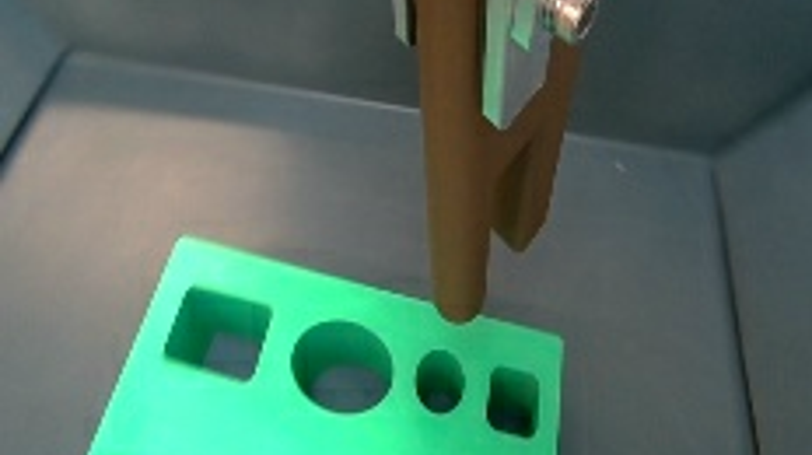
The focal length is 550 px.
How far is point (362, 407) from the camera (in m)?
0.33
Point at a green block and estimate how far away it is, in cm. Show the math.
Pixel: (463, 435)
Edge pixels: (101, 424), (556, 447)
Size in the image = √((556 − 101)² + (447 − 424)²) = 456 px
Physical size ≈ 23.2 cm
Distance = focal length × physical size / size in the image = 550 × 23.2 / 456 = 28.0 cm
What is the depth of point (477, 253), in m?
0.20
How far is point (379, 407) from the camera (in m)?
0.28
